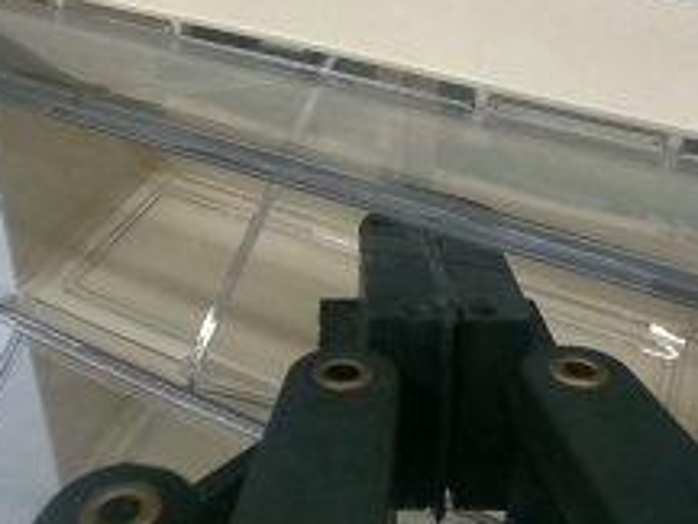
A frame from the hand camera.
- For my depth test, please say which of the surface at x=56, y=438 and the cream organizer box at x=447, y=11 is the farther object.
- The surface at x=56, y=438
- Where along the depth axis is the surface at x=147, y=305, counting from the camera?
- Approximately 28 cm
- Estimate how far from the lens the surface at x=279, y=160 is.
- Approximately 12 cm
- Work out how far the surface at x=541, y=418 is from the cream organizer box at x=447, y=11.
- Approximately 14 cm
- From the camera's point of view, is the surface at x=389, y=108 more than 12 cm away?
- Yep
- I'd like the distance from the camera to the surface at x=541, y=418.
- Approximately 7 cm
